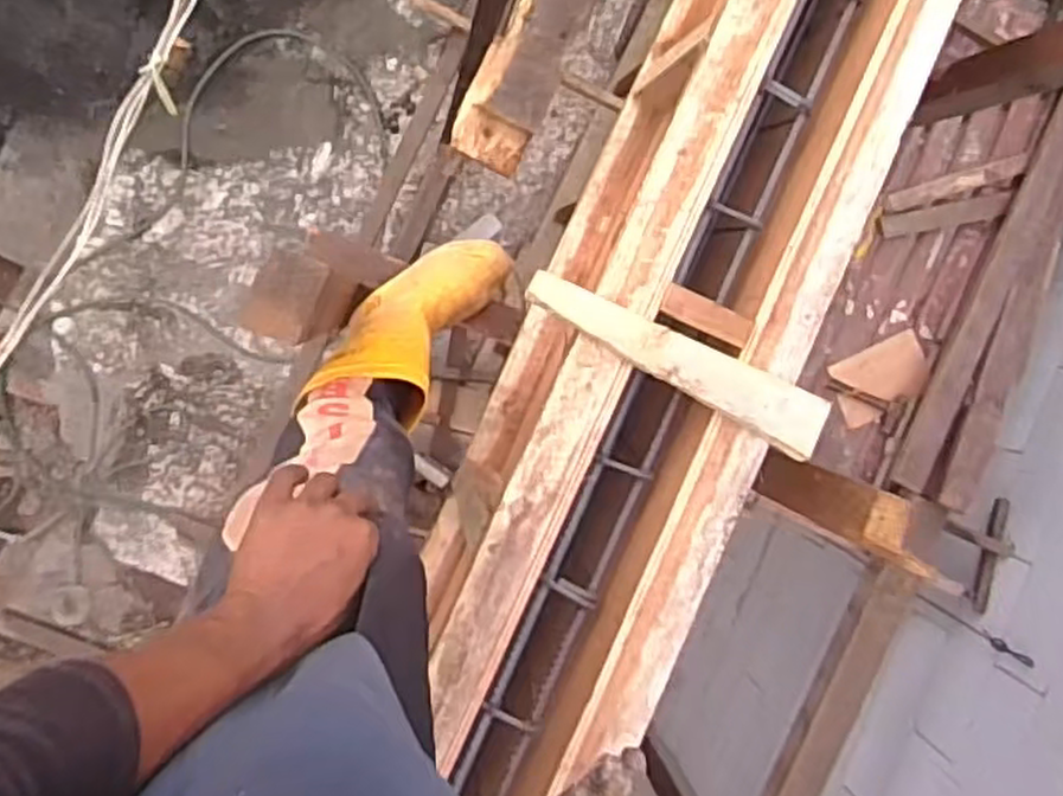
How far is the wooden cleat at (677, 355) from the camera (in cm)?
89.7
